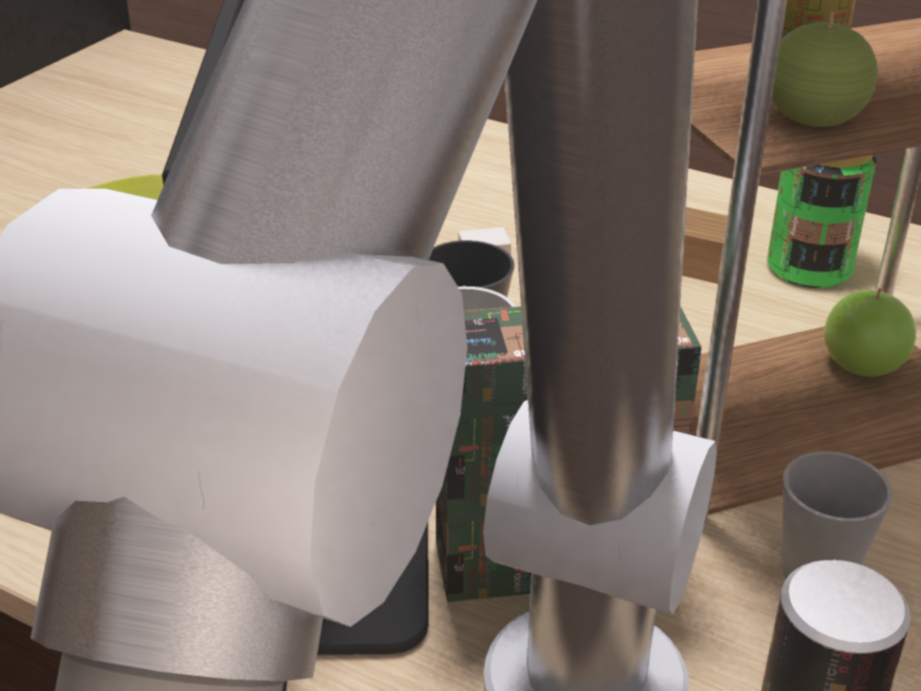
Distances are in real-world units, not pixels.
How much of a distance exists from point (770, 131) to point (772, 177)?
7.421ft

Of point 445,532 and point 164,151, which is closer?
point 445,532

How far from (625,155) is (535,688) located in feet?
1.346

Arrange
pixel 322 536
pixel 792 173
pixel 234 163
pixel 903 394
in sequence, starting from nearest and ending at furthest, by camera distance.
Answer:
pixel 322 536 → pixel 234 163 → pixel 903 394 → pixel 792 173

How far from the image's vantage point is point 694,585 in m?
0.929

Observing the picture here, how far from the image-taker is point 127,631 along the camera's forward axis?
0.315 meters

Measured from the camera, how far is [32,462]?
0.328 meters

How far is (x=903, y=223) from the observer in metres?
1.146

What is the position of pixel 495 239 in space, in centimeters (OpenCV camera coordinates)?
(3.4, -10.3, 127.1)

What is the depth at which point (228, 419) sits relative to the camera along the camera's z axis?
30.6 cm

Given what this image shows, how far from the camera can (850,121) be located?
2.890 feet

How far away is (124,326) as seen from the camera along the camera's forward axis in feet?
1.042

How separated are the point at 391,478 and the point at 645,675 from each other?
1.643 feet

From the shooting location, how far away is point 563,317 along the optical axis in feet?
1.906

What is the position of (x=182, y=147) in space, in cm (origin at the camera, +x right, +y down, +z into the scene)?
(-7.3, -5.2, 34.6)

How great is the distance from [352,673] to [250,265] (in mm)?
585

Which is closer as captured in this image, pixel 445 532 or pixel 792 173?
pixel 445 532
